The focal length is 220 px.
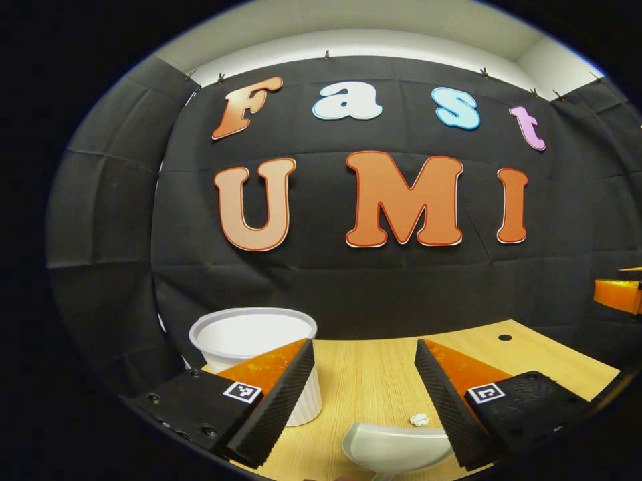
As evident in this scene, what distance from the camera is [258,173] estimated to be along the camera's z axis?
1.944ft

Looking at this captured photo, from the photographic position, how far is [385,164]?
51.7 cm

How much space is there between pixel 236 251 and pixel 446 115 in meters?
0.804

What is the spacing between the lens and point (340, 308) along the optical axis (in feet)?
1.821

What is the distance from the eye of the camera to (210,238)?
62.8cm

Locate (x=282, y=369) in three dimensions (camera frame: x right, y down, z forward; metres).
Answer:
(-0.025, 0.079, 0.097)

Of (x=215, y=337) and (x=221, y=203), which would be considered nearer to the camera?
(x=215, y=337)

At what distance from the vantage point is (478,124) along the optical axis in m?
0.456

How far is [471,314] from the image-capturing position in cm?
48.0

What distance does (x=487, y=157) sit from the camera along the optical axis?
455 millimetres

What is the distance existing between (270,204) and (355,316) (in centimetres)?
42.4

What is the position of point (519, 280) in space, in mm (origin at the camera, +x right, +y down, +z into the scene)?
(602, 141, 434)

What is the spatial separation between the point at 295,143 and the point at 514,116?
0.849 m

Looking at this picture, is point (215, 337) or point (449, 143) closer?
point (215, 337)

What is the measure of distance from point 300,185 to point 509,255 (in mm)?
653

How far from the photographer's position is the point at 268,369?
0.315 ft

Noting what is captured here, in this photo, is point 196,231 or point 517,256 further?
point 196,231

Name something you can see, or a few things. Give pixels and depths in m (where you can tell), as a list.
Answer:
- white ribbed garbage bin (257, 347): 0.364 m
- wooden desktop (364, 374): 0.399 m
- white dustpan (397, 449)
- crumpled white scrap (418, 419)
